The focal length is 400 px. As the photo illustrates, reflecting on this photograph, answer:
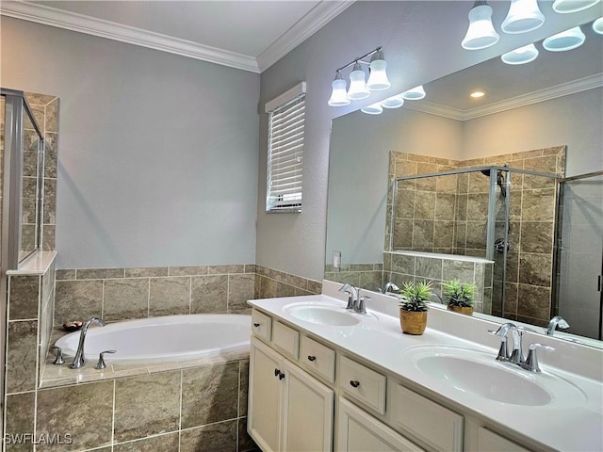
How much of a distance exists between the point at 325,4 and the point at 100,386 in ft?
8.28

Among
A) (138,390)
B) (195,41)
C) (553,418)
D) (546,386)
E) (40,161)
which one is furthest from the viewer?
(195,41)

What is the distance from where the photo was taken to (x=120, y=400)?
207cm

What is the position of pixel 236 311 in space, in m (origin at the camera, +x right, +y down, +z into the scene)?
(-0.56, 0.73, 3.40)

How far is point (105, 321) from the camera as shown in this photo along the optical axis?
291 cm

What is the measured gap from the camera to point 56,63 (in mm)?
2768

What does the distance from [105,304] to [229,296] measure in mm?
951

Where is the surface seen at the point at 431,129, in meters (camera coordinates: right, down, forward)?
(0.60, -0.45, 1.85)

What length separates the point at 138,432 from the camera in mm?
2105

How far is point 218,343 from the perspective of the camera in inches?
122

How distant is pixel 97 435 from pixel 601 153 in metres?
2.47

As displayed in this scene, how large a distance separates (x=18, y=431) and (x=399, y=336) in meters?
1.83

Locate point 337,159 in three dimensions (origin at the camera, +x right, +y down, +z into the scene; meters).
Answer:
(0.22, -0.41, 2.46)

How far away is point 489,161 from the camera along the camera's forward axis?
157 cm

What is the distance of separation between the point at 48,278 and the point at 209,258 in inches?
49.9

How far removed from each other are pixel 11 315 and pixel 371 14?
2355mm

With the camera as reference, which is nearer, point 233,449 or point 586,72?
point 586,72

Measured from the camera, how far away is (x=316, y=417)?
1.62 m

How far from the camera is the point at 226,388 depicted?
2.31m

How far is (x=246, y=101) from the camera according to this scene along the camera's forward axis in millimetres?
3439

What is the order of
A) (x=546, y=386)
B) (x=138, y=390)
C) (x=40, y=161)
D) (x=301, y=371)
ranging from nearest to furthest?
(x=546, y=386) → (x=301, y=371) → (x=138, y=390) → (x=40, y=161)

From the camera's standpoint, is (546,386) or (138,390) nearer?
(546,386)
